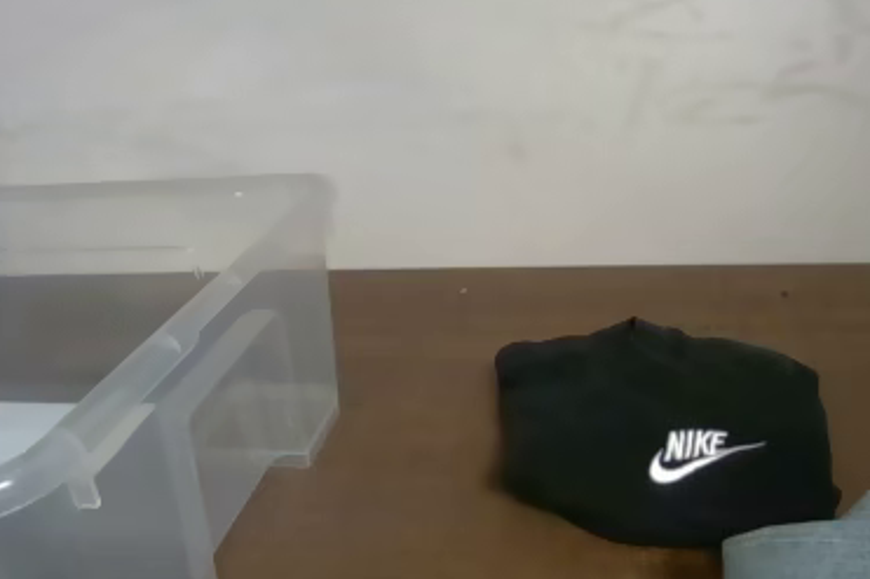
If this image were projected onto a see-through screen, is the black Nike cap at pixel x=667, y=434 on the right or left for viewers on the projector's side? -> right
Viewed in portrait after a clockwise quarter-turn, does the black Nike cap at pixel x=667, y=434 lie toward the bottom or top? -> bottom
